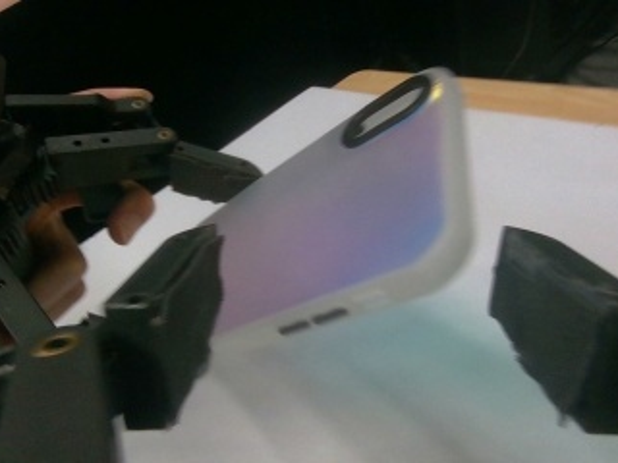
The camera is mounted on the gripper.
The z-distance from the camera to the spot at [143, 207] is 0.6 feet.
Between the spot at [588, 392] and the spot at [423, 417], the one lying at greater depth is the spot at [423, 417].
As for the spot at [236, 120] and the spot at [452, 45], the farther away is the spot at [452, 45].
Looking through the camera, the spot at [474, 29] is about 4.5 feet away.
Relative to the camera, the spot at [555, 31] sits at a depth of 4.6 feet.
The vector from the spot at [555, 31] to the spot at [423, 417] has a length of 5.3 feet.
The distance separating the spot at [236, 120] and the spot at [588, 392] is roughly 4.0 feet.
